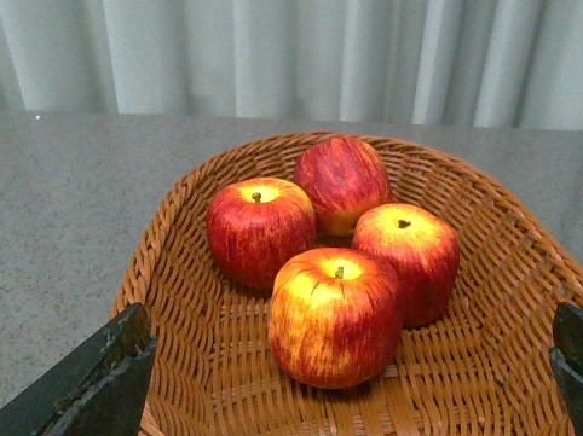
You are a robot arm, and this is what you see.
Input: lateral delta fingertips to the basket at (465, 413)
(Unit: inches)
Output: right 3.0
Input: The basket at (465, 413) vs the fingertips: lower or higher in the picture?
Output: lower
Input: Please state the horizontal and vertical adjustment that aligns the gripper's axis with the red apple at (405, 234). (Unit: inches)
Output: right 2.1, then down 3.3
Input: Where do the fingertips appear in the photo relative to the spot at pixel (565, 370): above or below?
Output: above
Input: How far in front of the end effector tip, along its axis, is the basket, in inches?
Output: 3.2
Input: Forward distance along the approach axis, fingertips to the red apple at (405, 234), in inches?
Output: 6.2
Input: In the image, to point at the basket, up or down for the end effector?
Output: down
